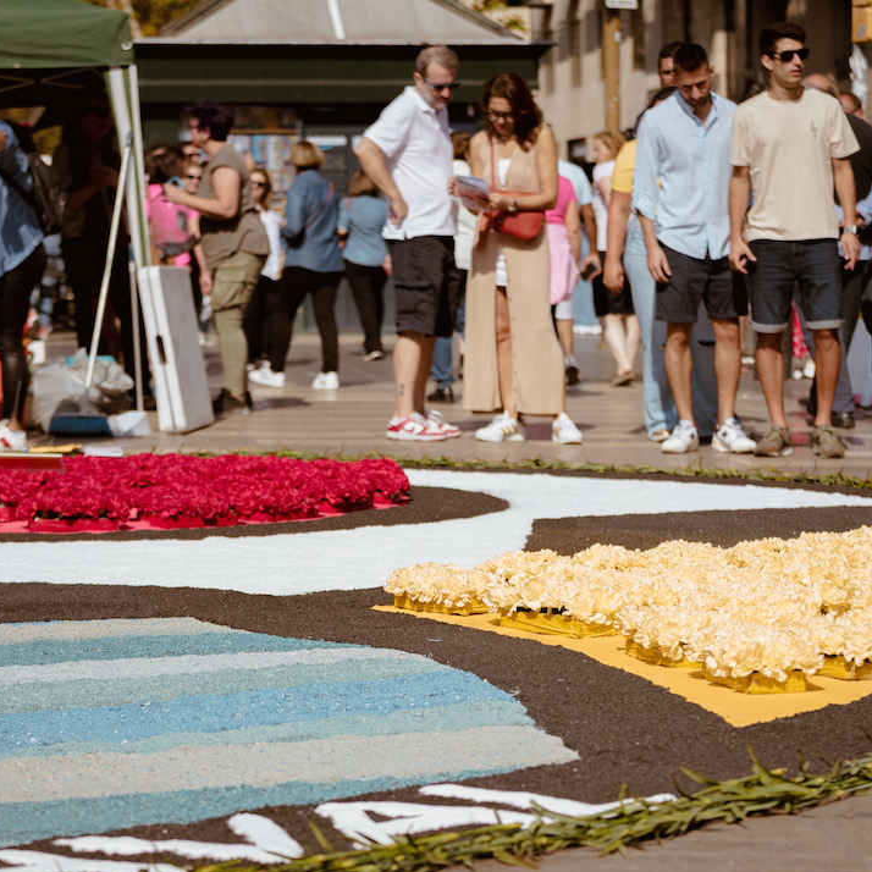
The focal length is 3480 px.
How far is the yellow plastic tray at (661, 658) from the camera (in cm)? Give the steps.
Opposite edges: (625, 644), (699, 667)
Actual size ~ 21.0 cm
Size in the image = sqrt((699 - 625)**2 + (667 - 644)**2) = 77 px
Distance = focal length * actual size / size in the image = 3480 * 21.0 / 77 = 949.1 cm
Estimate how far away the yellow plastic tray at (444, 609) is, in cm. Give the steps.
Opposite edges: (393, 601), (489, 610)
Actual size ~ 29.9 cm
Size in the image = sqrt((489 - 393)**2 + (610 - 601)**2) = 96 px
Distance = focal length * actual size / size in the image = 3480 * 29.9 / 96 = 1083.9 cm
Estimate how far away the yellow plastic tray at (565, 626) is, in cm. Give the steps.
Opposite edges: (501, 617), (617, 631)
Actual size ~ 34.6 cm
Size in the image = sqrt((617 - 501)**2 + (631 - 617)**2) = 117 px
Distance = focal length * actual size / size in the image = 3480 * 34.6 / 117 = 1029.1 cm
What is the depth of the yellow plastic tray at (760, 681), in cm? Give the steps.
Opposite edges: (704, 677), (806, 678)
Actual size ~ 25.4 cm
Size in the image = sqrt((806 - 704)**2 + (678 - 677)**2) = 102 px
Distance = focal length * actual size / size in the image = 3480 * 25.4 / 102 = 866.6 cm
